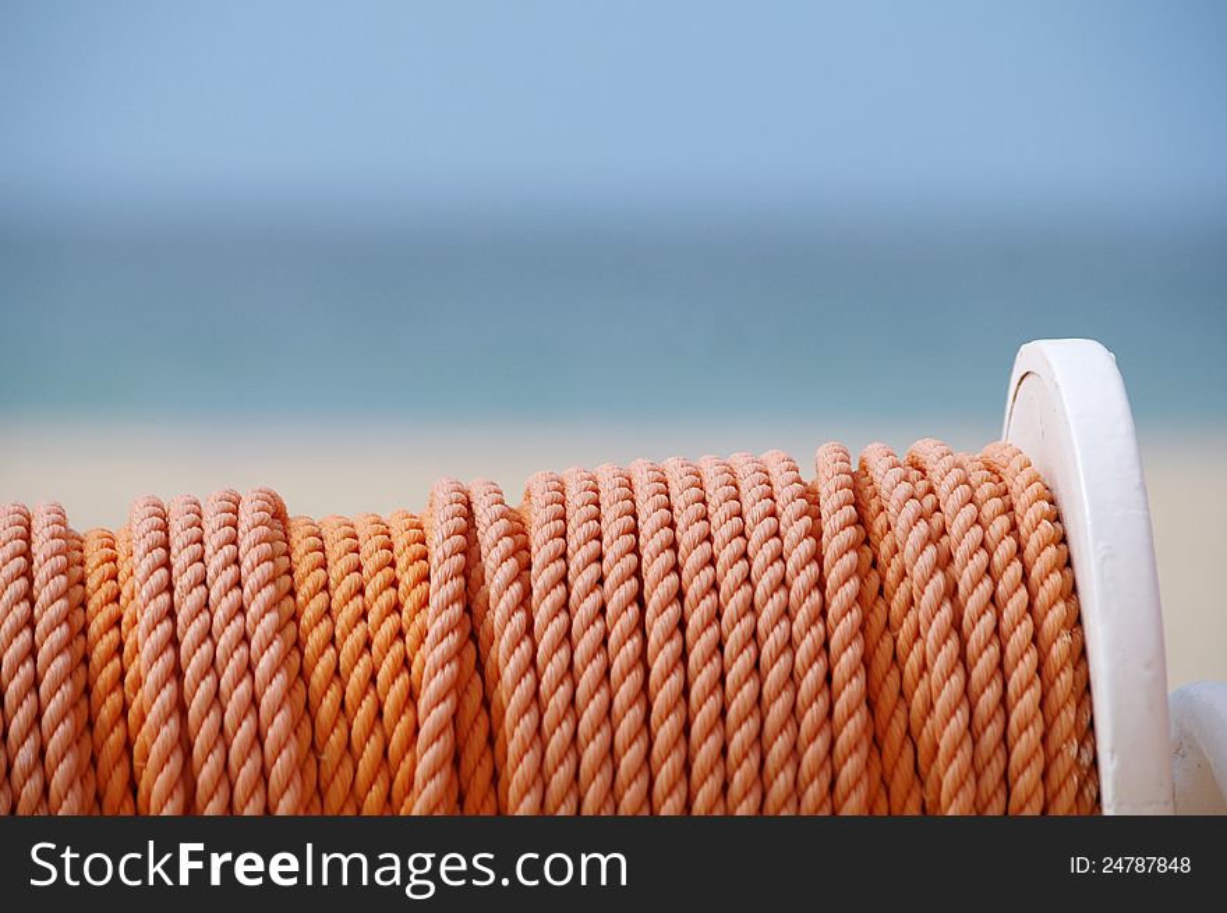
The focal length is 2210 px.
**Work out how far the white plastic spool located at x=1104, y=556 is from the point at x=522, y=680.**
7.3 inches

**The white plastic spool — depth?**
27.1 inches

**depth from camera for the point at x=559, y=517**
28.7 inches

